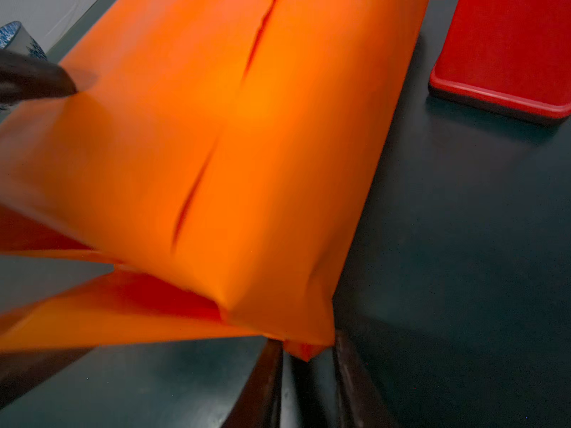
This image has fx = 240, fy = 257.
Question: From the camera's point of view, is the surface at (x=446, y=88) or the surface at (x=135, y=67) farther away?
Answer: My answer is the surface at (x=446, y=88).

Question: Give me the depth of the surface at (x=546, y=339).
Answer: 7.6 cm.

Question: Tell me the distance between the surface at (x=135, y=67) and the surface at (x=546, y=339).
Answer: Roughly 16.4 cm.

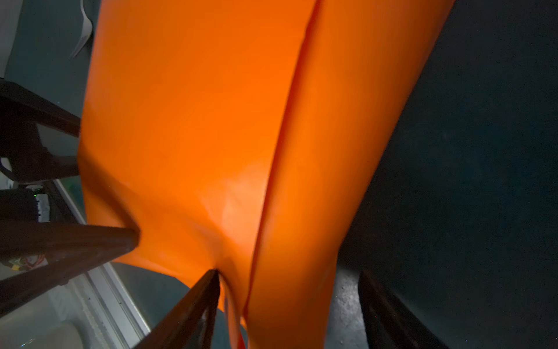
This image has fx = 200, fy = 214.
Question: From the camera's point of view, is the surface at (x=223, y=172) or the surface at (x=501, y=31) farther away?
Answer: My answer is the surface at (x=501, y=31).

Question: Give me the depth of the surface at (x=464, y=222).
Answer: 10.1 cm.

Question: Tell me the distance between the surface at (x=501, y=31) and the surface at (x=223, y=172).
Answer: Roughly 14.6 cm.

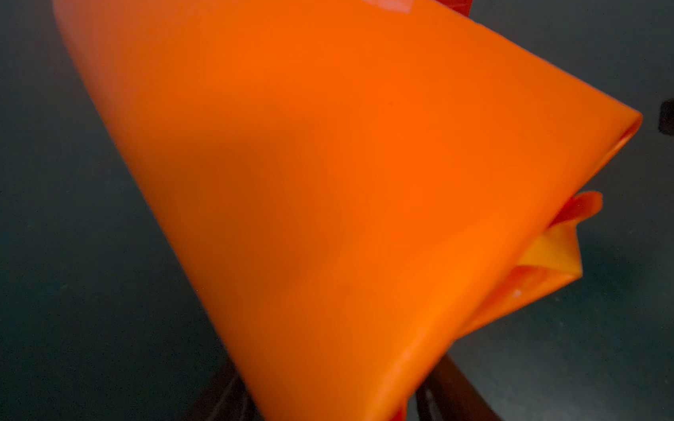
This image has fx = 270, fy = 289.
Question: From the camera's point of view, is the surface at (x=72, y=233) or the surface at (x=122, y=96) farther away?
Answer: My answer is the surface at (x=72, y=233).

Question: Give me the depth of the surface at (x=85, y=228).
Answer: 14.1 cm.

Question: Tell me the distance between the surface at (x=122, y=96) and the surface at (x=314, y=50).
Answer: Roughly 6.0 cm.

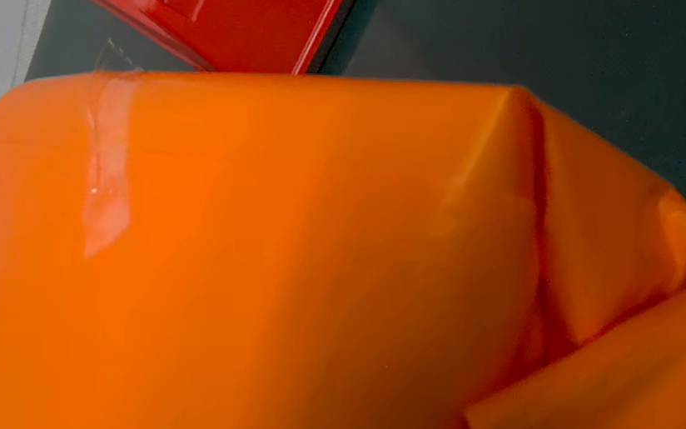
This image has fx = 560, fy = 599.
Question: From the camera's point of view, is the surface at (x=13, y=218) or the surface at (x=321, y=263) farther away?
Answer: My answer is the surface at (x=13, y=218).

Question: Give me the depth of the surface at (x=293, y=188).
Answer: 9.1 cm.

Question: Tell me the distance between the surface at (x=321, y=263) and the surface at (x=13, y=218).
Answer: Roughly 11.0 cm.

